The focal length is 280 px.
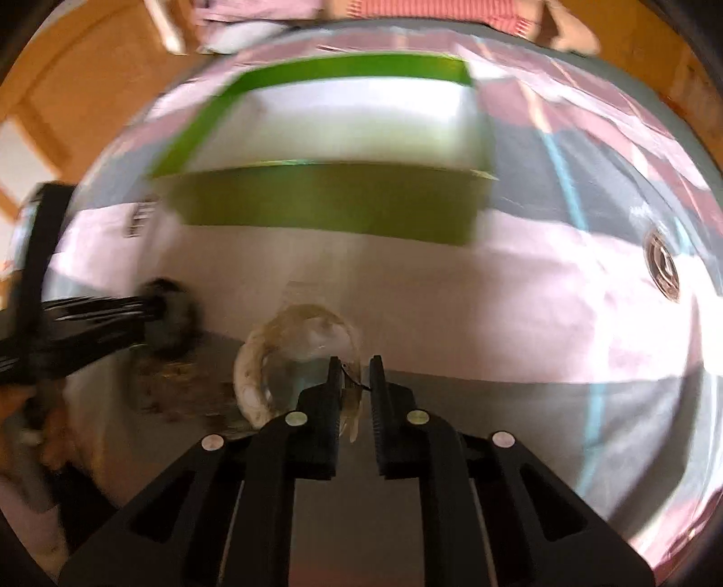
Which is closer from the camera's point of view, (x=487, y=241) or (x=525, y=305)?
(x=525, y=305)

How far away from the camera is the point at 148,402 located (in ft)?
0.529

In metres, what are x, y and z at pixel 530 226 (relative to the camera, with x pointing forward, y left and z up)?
(0.179, -0.133, 0.052)

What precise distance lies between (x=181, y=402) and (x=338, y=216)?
17.4 cm

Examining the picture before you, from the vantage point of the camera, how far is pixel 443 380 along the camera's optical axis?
0.148 metres

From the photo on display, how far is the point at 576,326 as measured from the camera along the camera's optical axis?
0.146m

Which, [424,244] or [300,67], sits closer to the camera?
[424,244]

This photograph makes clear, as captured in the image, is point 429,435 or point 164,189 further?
point 164,189

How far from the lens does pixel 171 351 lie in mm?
168

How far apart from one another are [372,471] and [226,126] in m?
0.355

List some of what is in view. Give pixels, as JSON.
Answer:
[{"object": "pale bangle", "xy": [253, 375]}]

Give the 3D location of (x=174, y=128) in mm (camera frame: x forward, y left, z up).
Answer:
(339, 318, 289)

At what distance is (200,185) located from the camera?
16.6cm

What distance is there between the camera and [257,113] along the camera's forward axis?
11.51 inches

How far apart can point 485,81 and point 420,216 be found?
12.25 inches

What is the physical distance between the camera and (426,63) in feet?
0.685

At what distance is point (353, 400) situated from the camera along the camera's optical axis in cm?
12.5

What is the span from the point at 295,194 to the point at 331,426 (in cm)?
13.9
